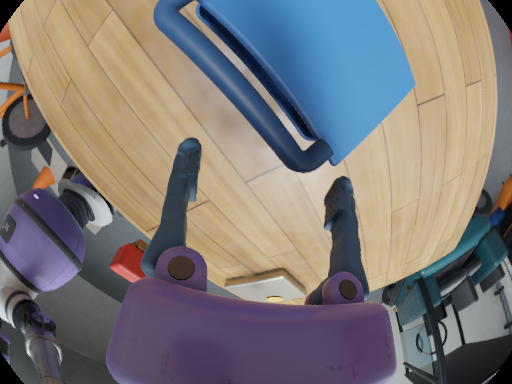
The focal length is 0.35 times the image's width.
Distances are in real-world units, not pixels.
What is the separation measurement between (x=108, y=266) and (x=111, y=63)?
4.580m

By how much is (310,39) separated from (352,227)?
0.346 feet

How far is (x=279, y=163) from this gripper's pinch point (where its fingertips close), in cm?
7.4

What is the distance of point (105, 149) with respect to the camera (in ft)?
0.650

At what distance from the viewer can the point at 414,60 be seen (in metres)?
0.105

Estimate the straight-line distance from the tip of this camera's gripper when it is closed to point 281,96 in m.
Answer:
0.078

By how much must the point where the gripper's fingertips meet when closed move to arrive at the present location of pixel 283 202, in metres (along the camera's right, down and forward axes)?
(0.027, 0.030, 0.106)

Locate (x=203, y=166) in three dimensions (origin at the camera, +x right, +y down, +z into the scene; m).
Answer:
(-0.064, -0.031, 0.212)

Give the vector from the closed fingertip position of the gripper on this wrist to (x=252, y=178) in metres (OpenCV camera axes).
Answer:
(-0.014, -0.001, 0.085)

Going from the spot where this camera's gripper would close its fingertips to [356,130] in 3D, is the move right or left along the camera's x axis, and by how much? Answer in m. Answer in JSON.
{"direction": "right", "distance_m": 0.051}

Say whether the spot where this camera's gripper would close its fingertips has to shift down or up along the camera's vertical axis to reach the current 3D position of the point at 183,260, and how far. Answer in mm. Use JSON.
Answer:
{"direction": "down", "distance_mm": 39}

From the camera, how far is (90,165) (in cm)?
21.6

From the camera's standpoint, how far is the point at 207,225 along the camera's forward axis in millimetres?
281

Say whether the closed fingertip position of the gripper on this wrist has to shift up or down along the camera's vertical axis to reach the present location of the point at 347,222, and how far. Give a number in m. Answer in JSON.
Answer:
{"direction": "down", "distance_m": 0.034}

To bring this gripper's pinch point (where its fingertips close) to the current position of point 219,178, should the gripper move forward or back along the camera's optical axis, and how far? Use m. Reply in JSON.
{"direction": "forward", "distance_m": 0.088}

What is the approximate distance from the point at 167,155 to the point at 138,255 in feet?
0.786

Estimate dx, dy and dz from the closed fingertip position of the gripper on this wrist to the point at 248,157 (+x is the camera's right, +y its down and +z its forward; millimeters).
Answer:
(-18, -23, 67)

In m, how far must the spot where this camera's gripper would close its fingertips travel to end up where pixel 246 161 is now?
0.076

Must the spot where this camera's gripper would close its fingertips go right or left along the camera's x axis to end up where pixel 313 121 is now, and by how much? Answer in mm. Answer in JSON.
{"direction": "right", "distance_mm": 20}

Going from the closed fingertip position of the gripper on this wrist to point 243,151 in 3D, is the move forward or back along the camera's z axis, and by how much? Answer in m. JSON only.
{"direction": "forward", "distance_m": 0.063}
